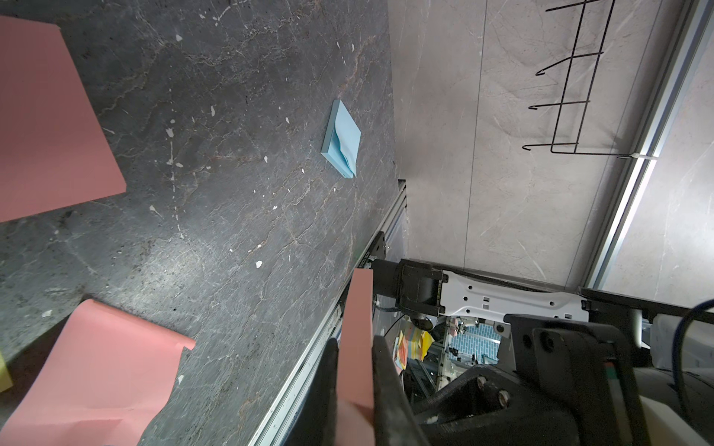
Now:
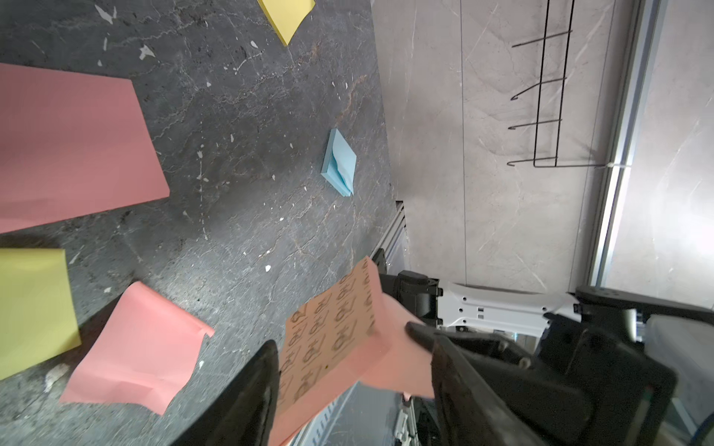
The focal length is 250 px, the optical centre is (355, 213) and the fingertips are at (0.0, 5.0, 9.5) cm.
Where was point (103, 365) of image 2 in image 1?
[48, 411]
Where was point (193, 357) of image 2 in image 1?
[171, 375]
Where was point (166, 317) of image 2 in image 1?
[131, 335]
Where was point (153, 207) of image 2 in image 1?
[107, 204]
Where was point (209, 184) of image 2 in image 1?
[184, 170]
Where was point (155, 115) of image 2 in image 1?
[101, 79]
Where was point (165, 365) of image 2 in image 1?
[134, 393]
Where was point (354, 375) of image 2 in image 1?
out of view
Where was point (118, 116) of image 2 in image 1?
[39, 79]
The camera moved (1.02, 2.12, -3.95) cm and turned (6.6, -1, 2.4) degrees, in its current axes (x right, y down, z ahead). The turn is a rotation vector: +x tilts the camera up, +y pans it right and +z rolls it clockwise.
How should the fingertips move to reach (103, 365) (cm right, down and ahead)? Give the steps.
Match in image 1: (48, 411)
Lens distortion: small
With the camera's turn undone = (48, 411) rotated by (-6.6, 1, -2.4) degrees = (36, 472)
Parallax in y = 472 - 365 = 107 px
Pixels from centre = 472 - 213 = 259 px
Depth = (focal length * move down - pixels from centre * move ahead) / parallax = (250 * 2.12 - 259 * (-3.95)) / 107 = (530 - (-1023.05)) / 107 = 1553.05 / 107 = 14.5 cm
Right of the camera: about -14.7 cm
Down from the camera: about 8.3 cm
From the fingertips = (right, down, depth) - fingertips = (-14.7, 8.3, 14.5) - (0.0, 5.0, 9.5) = (-14.7, 3.3, 5.0) cm
Between the fingers? no
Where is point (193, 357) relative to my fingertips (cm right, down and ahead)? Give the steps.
Match in image 1: (171, 375)
Lens distortion: small
With the camera's turn undone = (171, 375) rotated by (-6.6, 1, -2.4) degrees = (170, 425)
Parallax in y = 425 - 357 = 68 px
Pixels from centre = 425 - 213 = 212 px
Depth = (focal length * move down - pixels from centre * move ahead) / parallax = (250 * 2.12 - 212 * (-3.95)) / 68 = (530 - (-837.4)) / 68 = 1367.4 / 68 = 20.1 cm
Right of the camera: about -13.1 cm
Down from the camera: about 10.9 cm
From the fingertips = (right, down, depth) - fingertips = (-13.1, 10.9, 20.1) - (0.0, 5.0, 9.5) = (-13.1, 5.9, 10.6) cm
Between the fingers? no
